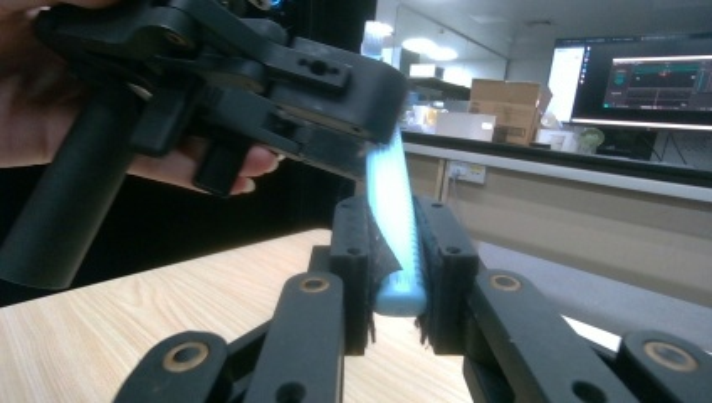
how far is pixel (482, 371) from pixel (19, 365) in real life
I need it in cm. Use a full sentence.
The distance of pixel (19, 365) from pixel (482, 371) is about 38.4 cm.
Tell me how far into the scene pixel (575, 121) sits, measured from the camera. I need it in cm. Use a full sentence.
The image puts pixel (575, 121) at a depth of 155.0 cm.
If I drew a straight line from pixel (148, 282) to pixel (321, 313), how long would it be, in cm? Use a full sentence.
The straight-line distance between pixel (148, 282) and pixel (321, 313) is 45.2 cm.
Checking: how far is pixel (321, 313) from my camera right now, in cm? Use a full sentence.
In camera coordinates, pixel (321, 313) has a depth of 6.1 cm.
Give me the depth of pixel (296, 230). I need it in cm. Use a full sentence.
The z-distance from the camera to pixel (296, 230) is 157.2 cm.
Pixel (444, 167) further away than pixel (482, 371)?
yes
